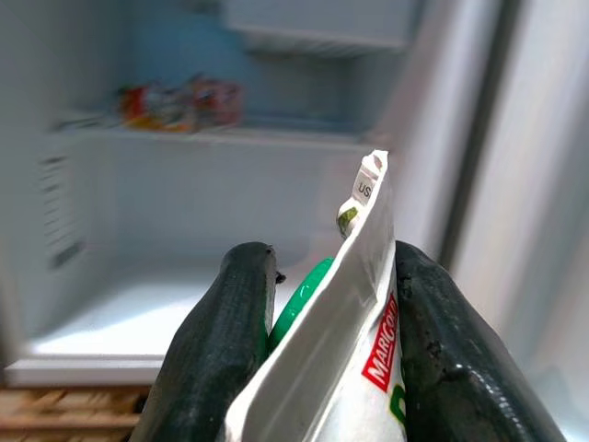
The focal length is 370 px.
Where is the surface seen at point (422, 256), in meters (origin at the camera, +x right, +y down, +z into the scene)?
(0.029, 0.009, 0.083)

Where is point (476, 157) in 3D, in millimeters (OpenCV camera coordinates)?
(145, -47, 292)

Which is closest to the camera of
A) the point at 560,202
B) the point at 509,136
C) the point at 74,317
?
the point at 560,202

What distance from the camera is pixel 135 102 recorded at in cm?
38.7

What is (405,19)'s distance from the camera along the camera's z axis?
370mm

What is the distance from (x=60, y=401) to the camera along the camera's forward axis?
342mm

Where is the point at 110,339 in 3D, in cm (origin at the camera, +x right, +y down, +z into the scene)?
(-18.7, 12.5, 38.1)

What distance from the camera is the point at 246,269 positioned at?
74mm

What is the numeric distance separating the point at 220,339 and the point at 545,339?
0.264m

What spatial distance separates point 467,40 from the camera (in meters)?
0.294

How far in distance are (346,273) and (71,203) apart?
430mm

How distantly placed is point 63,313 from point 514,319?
1.393 feet

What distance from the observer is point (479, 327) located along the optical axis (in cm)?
6.4

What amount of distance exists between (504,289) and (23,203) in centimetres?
40.7

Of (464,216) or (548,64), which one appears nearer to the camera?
(548,64)

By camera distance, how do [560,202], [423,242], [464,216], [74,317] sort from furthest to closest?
[74,317] > [423,242] > [464,216] > [560,202]

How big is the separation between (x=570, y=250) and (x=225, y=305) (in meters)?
0.242

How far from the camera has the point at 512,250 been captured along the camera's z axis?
0.250 m

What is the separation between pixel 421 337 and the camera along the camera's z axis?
0.217 ft

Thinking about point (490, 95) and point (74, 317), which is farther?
point (74, 317)

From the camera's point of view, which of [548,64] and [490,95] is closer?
[548,64]

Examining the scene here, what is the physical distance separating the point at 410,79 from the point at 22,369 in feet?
1.539

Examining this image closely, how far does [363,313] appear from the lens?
0.070 metres
